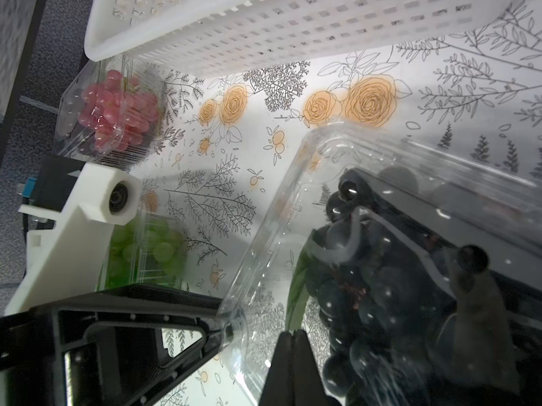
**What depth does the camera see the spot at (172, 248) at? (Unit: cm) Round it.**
The camera is 26 cm from the spot at (172, 248).

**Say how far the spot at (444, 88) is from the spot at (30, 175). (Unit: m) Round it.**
Approximately 0.74 m.

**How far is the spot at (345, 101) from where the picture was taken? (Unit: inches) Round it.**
Roughly 8 in.

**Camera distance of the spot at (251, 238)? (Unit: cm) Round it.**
Approximately 23 cm.

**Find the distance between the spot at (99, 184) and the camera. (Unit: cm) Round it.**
The camera is 15 cm from the spot at (99, 184).

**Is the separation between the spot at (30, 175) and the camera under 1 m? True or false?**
True

